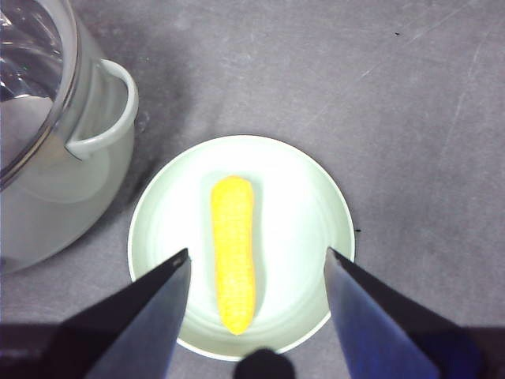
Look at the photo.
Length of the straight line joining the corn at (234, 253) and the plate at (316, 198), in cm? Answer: 9.9
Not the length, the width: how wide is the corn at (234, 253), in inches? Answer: 1.3
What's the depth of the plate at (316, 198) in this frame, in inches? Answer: 13.6
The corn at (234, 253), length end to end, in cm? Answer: 13.5
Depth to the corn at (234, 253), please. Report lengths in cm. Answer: 29.9
